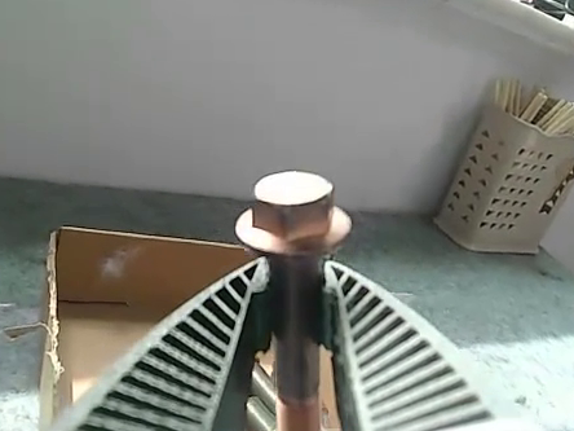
Question: The white wall at (163, 42) — depth?
A. 9 in B. 18 in C. 36 in
Answer: B

Question: What's the camera's distance to the spot at (235, 299)?
A. 3 in B. 4 in
Answer: B

Question: camera to the spot at (282, 390) distance pls
A. 3 in B. 2 in C. 5 in D. 8 in
Answer: C

Question: Say how far the spot at (235, 299) is from the white wall at (163, 42).
A. 29 in B. 16 in C. 8 in
Answer: B

Question: Tell me how far into the scene the spot at (310, 348) sits, measured from the camera.
A. 8 in B. 5 in
Answer: B

